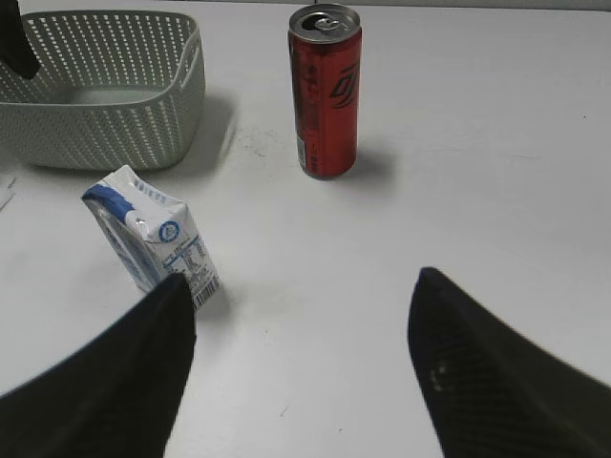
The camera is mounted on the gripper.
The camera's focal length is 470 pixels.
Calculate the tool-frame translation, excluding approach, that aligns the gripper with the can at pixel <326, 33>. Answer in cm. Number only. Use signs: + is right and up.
[2.1, 5.1]

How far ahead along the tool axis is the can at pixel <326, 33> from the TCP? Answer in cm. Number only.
24.5

